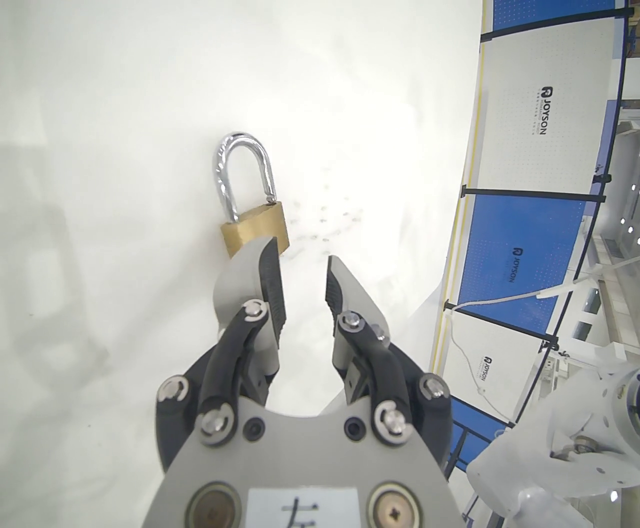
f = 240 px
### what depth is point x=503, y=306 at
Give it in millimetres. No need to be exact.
2726

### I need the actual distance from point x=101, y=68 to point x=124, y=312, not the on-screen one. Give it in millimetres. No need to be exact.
110

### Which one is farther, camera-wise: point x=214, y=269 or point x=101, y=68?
point x=214, y=269

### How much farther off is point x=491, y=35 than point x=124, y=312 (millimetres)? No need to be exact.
1868

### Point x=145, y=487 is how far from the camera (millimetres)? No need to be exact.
155

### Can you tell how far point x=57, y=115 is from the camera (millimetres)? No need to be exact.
83

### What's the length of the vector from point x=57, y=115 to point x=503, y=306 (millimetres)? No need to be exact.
3595

